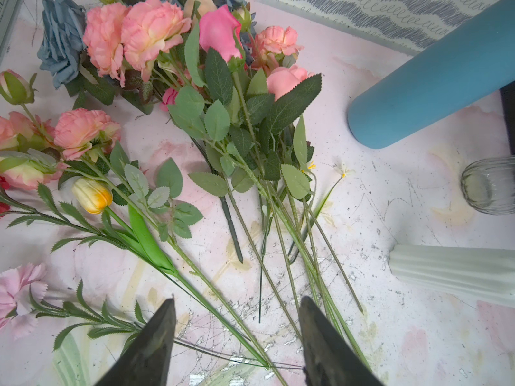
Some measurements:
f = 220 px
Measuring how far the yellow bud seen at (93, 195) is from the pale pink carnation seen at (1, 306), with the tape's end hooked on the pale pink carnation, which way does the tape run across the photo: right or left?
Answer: right
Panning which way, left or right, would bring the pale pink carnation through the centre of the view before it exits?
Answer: left
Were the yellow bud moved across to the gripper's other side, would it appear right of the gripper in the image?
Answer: yes
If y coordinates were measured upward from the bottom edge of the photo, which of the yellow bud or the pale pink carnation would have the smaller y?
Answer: the pale pink carnation
